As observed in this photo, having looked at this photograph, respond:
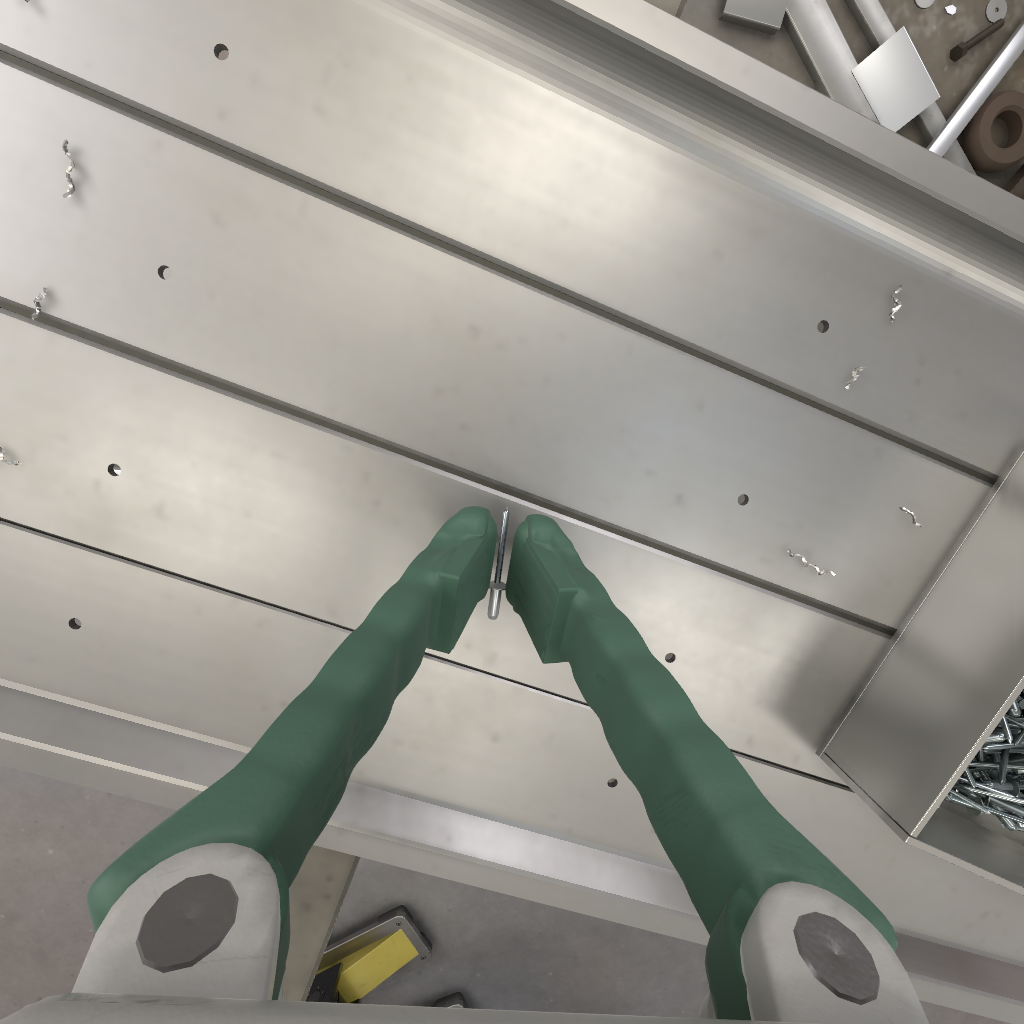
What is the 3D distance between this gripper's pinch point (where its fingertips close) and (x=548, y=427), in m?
0.050

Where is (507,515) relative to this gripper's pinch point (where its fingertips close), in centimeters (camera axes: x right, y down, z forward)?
(0.2, -1.3, -0.4)

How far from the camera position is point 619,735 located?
0.113 m

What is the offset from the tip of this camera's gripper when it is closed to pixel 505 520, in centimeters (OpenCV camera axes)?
(0.1, -1.1, -0.4)

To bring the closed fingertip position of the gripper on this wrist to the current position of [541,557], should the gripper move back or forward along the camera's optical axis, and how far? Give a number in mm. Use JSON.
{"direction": "back", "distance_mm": 26}

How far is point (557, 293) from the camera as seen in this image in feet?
0.600

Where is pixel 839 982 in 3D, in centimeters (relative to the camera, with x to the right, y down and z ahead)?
(3.8, 5.5, 6.0)

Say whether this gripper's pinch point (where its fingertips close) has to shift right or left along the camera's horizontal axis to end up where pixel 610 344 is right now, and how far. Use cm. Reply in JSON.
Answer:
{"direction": "right", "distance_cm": 3.9}

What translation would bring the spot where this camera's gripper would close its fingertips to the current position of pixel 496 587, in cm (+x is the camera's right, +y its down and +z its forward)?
(-0.2, 1.2, -0.2)

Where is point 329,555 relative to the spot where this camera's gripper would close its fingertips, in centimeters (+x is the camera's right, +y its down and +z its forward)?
(-6.5, 0.2, 1.7)

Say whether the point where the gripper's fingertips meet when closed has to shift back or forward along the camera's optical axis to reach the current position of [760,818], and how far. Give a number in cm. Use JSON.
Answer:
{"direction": "back", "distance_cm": 9.4}

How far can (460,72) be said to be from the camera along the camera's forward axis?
166mm

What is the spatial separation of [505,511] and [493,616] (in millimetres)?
37

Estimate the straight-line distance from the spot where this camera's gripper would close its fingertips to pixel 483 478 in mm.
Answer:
32

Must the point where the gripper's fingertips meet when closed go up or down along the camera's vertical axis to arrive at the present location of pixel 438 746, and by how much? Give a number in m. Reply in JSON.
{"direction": "down", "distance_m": 0.082}

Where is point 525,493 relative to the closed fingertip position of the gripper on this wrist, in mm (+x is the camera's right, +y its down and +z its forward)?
(9, -21, 18)

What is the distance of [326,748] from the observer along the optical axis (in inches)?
3.32

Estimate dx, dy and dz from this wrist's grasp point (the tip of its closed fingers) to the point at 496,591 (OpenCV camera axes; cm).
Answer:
(-0.2, 1.3, -0.1)
